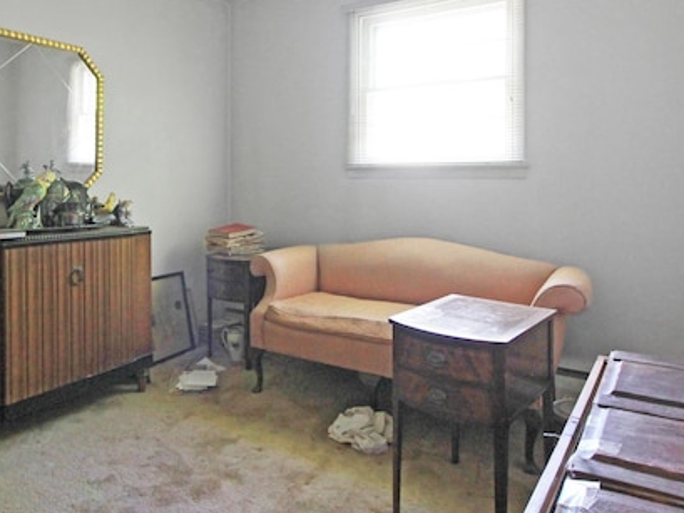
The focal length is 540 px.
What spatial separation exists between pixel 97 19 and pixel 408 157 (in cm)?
216

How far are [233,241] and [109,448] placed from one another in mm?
1552

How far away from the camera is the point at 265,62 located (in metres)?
4.05

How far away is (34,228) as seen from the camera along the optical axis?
2.60m

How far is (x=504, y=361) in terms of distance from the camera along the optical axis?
1.70 m

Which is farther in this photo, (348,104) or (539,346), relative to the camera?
(348,104)

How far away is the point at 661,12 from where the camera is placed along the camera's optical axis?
283 cm

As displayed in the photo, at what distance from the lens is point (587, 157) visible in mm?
3054

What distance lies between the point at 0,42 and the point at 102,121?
0.70 meters

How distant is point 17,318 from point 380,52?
273 cm

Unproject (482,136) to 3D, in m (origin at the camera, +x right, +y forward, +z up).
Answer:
(0.85, 3.35, 0.74)

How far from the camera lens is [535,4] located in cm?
312

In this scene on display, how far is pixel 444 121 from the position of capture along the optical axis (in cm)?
345

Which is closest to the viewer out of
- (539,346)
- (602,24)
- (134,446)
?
(539,346)

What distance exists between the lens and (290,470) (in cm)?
230

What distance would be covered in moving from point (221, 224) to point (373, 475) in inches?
100

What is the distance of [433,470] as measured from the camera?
2.35 meters

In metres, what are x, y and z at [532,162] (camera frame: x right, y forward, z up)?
(1.09, 3.19, 0.54)

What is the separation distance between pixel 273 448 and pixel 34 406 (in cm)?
118

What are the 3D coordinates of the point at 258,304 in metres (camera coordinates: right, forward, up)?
(-0.51, 3.23, -0.29)

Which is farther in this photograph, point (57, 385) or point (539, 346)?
point (57, 385)

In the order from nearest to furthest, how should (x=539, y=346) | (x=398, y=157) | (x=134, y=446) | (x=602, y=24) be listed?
1. (x=539, y=346)
2. (x=134, y=446)
3. (x=602, y=24)
4. (x=398, y=157)
